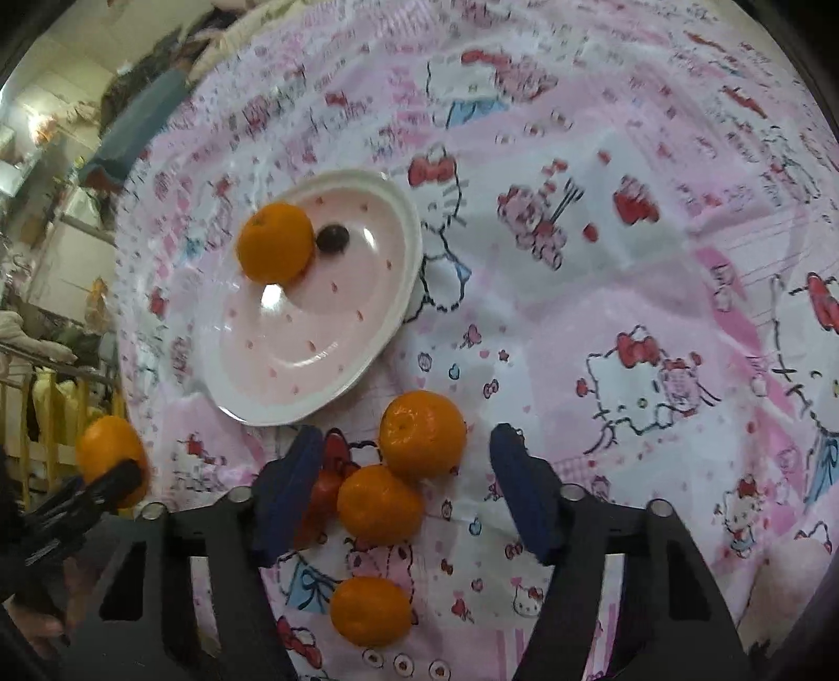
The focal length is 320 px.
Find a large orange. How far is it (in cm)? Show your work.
Location: (423, 429)
Edge pixels: (379, 435), (466, 435)
Apparent size = 466 - 379 = 87 px
True size ≈ 4.1 cm
Distance from the camera = focal length · true size / apparent size = 320 · 4.1 / 87 = 15.1 cm
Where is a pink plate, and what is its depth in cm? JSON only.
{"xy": [278, 353], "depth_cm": 22.4}
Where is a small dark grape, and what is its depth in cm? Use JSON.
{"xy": [333, 237], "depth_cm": 22.2}
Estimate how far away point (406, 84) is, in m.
0.247
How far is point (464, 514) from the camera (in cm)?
14.3
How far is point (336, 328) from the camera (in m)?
0.210
